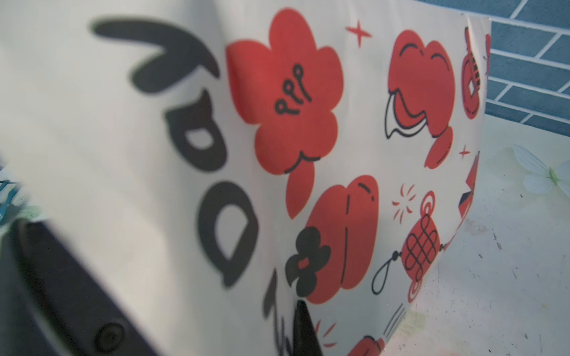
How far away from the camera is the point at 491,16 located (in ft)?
1.050

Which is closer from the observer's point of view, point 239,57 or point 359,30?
point 239,57

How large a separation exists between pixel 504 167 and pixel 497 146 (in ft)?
0.121

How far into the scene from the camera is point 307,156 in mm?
88

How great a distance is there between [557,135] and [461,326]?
1.248 ft

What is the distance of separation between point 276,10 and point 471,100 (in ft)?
0.538

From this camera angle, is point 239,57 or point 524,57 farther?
point 524,57

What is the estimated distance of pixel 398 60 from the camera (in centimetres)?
11.1

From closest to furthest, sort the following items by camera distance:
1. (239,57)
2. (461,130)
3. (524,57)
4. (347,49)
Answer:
(239,57)
(347,49)
(461,130)
(524,57)

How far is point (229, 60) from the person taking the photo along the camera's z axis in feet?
0.203

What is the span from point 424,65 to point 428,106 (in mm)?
22

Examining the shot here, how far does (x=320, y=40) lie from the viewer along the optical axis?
8.2cm

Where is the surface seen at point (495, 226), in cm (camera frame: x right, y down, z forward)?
(31.1, 6.7, 32.4)

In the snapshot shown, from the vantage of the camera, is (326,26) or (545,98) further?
(545,98)

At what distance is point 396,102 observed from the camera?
0.115 m

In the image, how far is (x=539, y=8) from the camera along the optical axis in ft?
0.960

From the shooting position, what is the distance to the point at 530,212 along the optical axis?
1.079ft

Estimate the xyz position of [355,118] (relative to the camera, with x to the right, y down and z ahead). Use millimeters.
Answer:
(32, -25, 101)

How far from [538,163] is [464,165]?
33.8cm

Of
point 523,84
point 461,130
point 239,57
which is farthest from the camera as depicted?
point 523,84

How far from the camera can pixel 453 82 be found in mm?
143

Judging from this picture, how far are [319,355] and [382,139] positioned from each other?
0.302ft

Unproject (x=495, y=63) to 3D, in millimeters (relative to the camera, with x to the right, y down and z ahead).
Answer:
(338, -172, 360)
